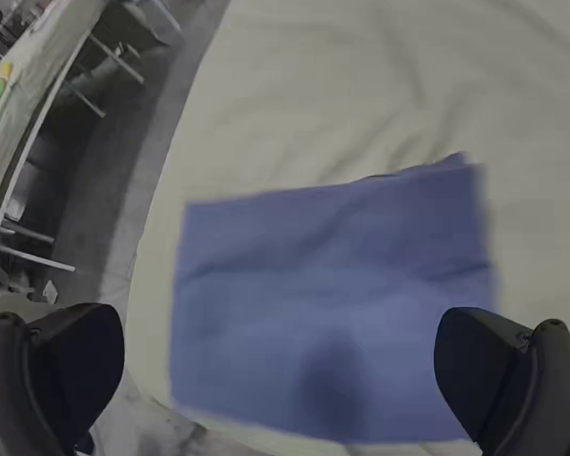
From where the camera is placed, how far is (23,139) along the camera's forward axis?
66.5cm

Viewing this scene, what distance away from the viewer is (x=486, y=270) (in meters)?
0.188

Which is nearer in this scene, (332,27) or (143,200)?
(332,27)

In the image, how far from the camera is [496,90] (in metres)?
0.225

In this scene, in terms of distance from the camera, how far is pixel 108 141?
120.2 cm

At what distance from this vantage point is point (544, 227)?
18.5 cm

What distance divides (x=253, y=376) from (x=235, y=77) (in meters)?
0.334

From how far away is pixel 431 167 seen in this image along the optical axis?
0.747 ft

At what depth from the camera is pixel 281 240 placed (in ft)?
0.801

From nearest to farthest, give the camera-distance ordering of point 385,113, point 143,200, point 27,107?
1. point 385,113
2. point 27,107
3. point 143,200

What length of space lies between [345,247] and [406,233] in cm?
4.6

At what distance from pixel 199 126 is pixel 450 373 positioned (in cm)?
34.8

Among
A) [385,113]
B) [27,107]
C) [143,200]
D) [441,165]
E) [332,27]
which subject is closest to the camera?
[441,165]

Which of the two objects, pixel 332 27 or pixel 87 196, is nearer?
pixel 332 27

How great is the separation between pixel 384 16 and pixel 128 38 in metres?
1.235

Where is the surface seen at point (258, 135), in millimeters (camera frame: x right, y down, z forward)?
(-29, -98, 308)

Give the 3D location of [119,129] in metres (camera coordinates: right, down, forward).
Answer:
(-0.766, -0.424, 1.200)

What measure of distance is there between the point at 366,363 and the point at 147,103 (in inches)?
52.82

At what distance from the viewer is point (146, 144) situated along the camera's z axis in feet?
3.578

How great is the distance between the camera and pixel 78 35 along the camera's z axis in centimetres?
75.3

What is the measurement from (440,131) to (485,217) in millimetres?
88

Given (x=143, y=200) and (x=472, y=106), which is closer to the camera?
(x=472, y=106)

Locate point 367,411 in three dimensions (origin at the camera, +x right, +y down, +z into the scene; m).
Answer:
(0.056, 0.129, 0.184)
